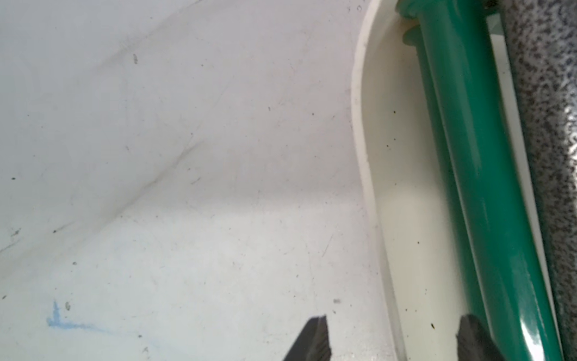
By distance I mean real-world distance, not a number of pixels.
- d(pixel 304,8, pixel 490,325): 13.8 cm.
- spatial distance pixel 82,185 to pixel 199,138: 4.9 cm.
- pixel 304,8 depth from viewpoint: 16.0 cm.
- pixel 112,211 to pixel 22,264 straight line: 3.8 cm.
- viewer distance to pixel 112,211: 17.9 cm.
- pixel 15,349 depth value: 18.9 cm.
- pixel 490,325 depth from viewpoint: 11.2 cm.
- range to pixel 199,138: 17.2 cm.
